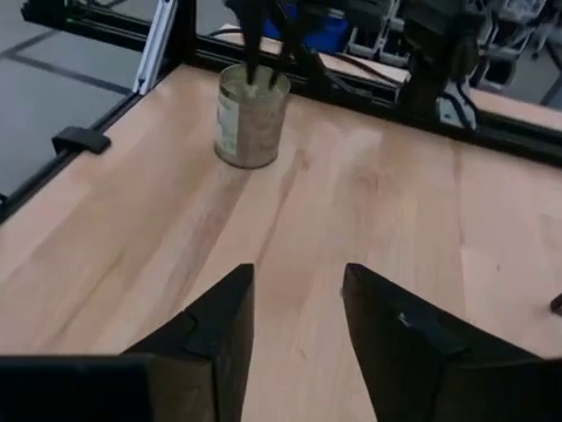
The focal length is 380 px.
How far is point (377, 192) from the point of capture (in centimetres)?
45.0

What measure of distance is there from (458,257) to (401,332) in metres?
0.364

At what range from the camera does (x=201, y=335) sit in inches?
2.53

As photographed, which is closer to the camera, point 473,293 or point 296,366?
point 296,366

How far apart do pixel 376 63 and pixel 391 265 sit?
450mm

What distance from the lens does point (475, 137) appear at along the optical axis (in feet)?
1.818

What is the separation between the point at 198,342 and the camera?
6.2cm

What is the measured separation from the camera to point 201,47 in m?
0.607

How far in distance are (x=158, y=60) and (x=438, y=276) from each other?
0.445 m

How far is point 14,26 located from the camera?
7.249 feet

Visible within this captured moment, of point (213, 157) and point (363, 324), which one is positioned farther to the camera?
point (213, 157)

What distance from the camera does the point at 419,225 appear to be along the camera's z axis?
1.389 ft

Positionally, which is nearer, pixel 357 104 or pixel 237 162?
pixel 237 162

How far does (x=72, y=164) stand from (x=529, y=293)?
0.484 metres

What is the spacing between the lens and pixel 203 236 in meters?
0.362

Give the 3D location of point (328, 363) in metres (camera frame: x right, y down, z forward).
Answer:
(0.036, 0.118, 0.297)

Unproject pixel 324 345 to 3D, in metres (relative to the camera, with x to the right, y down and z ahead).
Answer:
(0.035, 0.107, 0.307)

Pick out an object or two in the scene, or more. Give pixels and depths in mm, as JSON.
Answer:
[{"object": "can", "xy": [249, 117], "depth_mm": 394}]
